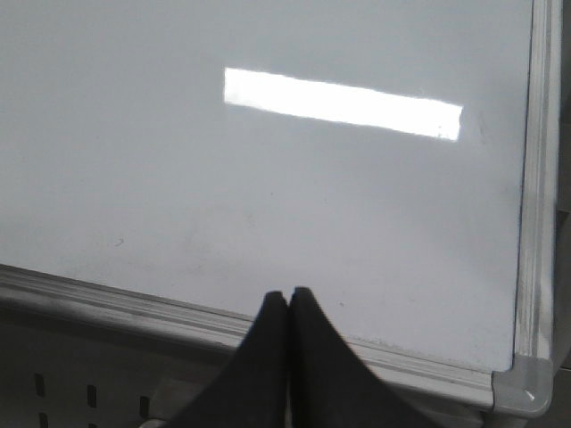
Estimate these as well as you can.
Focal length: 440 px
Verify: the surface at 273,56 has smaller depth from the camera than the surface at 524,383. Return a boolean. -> False
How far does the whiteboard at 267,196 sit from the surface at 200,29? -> approx 4.6 inches
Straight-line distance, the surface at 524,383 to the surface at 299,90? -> They're about 8.0 inches apart.
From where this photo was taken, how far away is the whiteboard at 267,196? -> It's roughly 10.1 inches from the lens.
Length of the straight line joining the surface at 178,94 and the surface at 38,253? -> About 4.8 inches apart.
